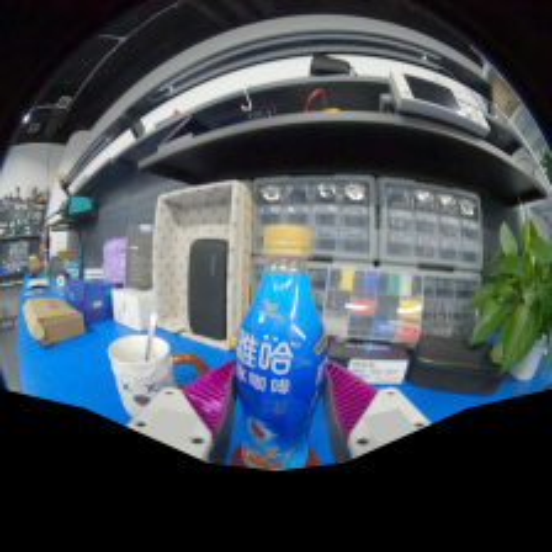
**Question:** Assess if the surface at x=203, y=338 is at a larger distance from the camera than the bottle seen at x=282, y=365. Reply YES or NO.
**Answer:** YES.

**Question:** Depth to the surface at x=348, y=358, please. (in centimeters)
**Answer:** 31.2 centimeters.

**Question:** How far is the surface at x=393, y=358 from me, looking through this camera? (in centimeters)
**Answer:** 29.8 centimeters.

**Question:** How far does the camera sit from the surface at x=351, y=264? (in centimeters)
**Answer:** 42.7 centimeters.

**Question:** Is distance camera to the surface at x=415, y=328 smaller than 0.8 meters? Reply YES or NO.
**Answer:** YES.

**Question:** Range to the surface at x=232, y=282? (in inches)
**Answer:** 16.3 inches.

